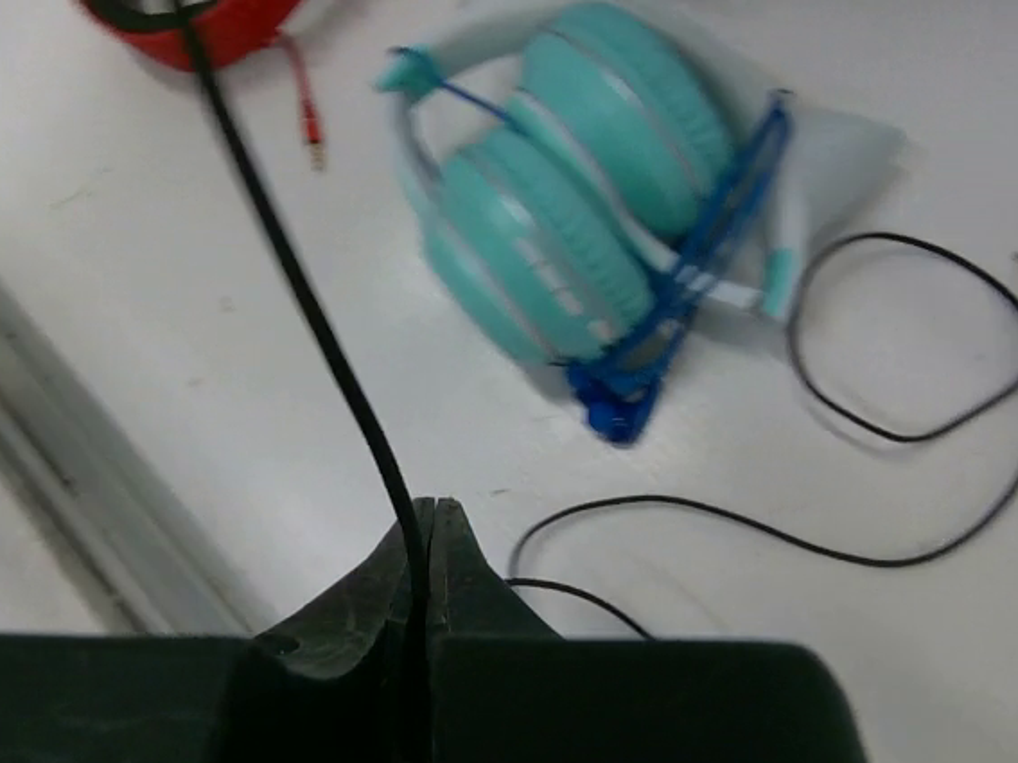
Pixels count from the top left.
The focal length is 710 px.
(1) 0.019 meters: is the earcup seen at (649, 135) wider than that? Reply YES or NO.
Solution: YES
